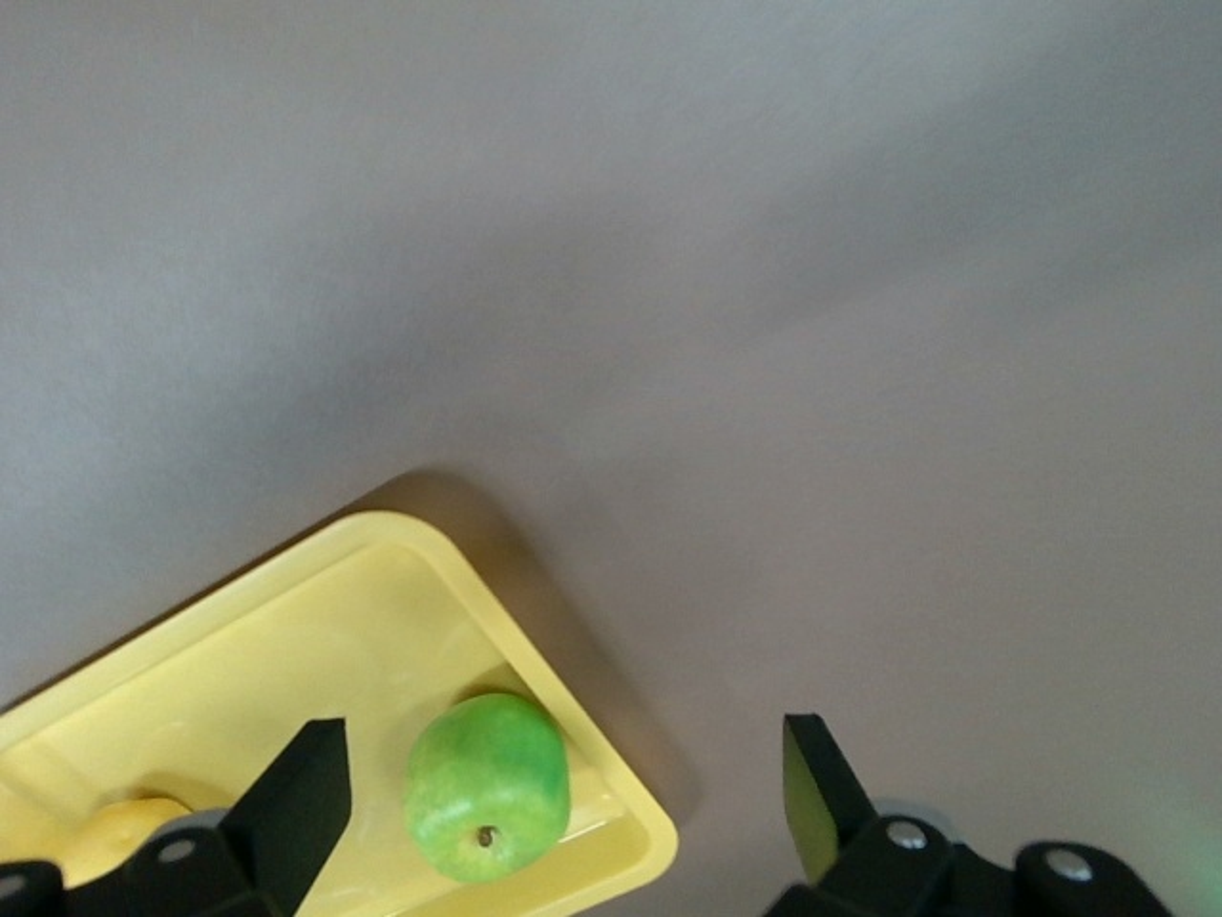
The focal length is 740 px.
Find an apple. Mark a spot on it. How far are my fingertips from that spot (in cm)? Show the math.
Where the fingertips would meet: pixel (566, 730), depth ≈ 16.4 cm
Apple: pixel (485, 801), depth ≈ 32.7 cm
Forward = object depth - fingertip depth = 32.7 - 16.4 = 16.3 cm
Right of the fingertips ≈ -4.7 cm
Down from the fingertips ≈ 9.2 cm
Distance = √(forward² + right² + down²) = √(16.3² + (-4.7)² + 9.2²) = 19.3 cm
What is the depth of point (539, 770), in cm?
33.9
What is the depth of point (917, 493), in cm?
34.5
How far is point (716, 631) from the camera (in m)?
0.376
